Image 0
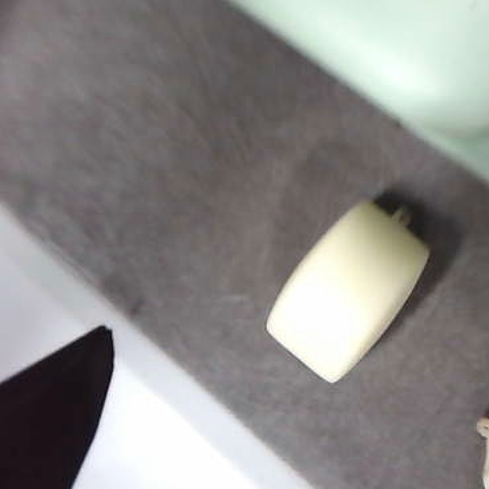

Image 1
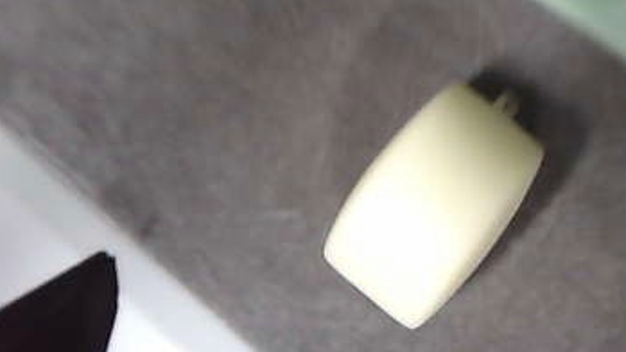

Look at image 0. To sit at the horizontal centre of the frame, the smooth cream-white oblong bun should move left.
